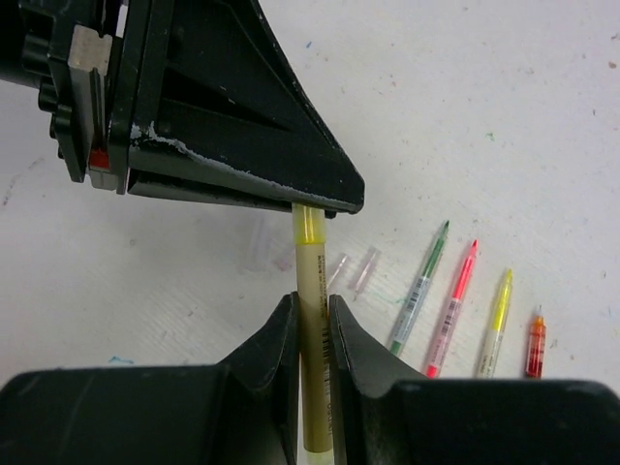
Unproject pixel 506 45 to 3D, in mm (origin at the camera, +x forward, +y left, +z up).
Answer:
(307, -153, 158)

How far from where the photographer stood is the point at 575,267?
275mm

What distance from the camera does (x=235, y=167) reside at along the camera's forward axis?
109 millimetres

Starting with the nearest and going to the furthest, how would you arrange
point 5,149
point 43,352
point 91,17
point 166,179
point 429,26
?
point 91,17, point 166,179, point 43,352, point 5,149, point 429,26

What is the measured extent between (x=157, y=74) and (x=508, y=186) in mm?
264

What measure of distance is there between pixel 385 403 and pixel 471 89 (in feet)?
1.02

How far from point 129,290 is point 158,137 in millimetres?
197

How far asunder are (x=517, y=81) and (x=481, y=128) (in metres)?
0.05

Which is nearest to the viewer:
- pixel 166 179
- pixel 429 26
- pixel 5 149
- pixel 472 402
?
pixel 472 402

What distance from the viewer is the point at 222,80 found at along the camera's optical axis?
0.11 metres

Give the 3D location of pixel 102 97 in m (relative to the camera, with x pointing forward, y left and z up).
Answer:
(0.084, 0.048, 0.031)

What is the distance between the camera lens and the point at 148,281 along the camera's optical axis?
10.24 inches

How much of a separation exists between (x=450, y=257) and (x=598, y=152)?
14.8 centimetres

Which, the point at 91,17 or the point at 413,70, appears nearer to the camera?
the point at 91,17

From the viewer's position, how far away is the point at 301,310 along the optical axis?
0.13 meters

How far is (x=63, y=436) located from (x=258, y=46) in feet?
0.39

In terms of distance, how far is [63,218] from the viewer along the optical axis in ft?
0.87

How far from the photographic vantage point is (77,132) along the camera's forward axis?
9.5 cm

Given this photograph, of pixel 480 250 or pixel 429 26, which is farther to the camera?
pixel 429 26

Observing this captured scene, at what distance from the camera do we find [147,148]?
0.310ft

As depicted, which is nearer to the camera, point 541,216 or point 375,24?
point 541,216

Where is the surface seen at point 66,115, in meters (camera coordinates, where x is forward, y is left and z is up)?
(0.087, 0.058, 0.029)

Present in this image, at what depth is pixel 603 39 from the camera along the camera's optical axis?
0.31 meters
